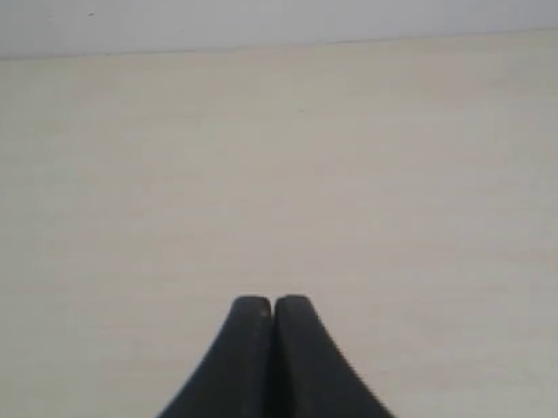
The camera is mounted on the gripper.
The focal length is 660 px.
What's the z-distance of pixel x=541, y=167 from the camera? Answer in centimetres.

The camera is separated from pixel x=541, y=167 by 49.1 centimetres.

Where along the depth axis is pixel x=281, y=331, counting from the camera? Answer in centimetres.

Measured from the camera, pixel x=281, y=331 is 10.3 centimetres away.

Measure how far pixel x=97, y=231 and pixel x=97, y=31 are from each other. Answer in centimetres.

The Euclidean distance from pixel x=97, y=231 to pixel x=97, y=31 measures 29.4 centimetres.

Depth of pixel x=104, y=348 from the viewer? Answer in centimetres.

The camera is separated from pixel x=104, y=348 by 36.0 centimetres.

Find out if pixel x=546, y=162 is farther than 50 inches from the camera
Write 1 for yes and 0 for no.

0

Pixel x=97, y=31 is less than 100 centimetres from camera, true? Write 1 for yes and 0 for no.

1

